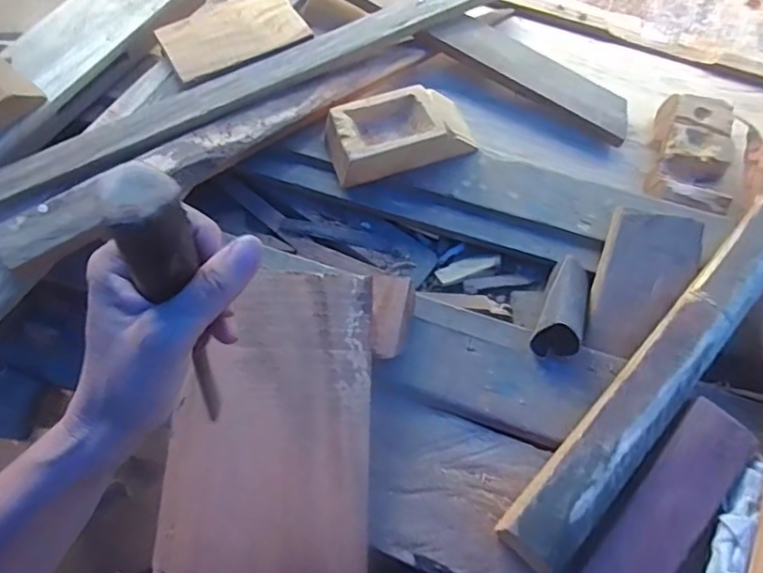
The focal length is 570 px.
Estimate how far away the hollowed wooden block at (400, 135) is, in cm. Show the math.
Opposite edges: (328, 155), (462, 116)
Physical size: about 13.9 cm
Size in pixels = sqrt((462 - 328)^2 + (155 - 116)^2) = 140 px
Distance = focal length * physical size / size in pixels = 570 * 13.9 / 140 = 56.6 cm
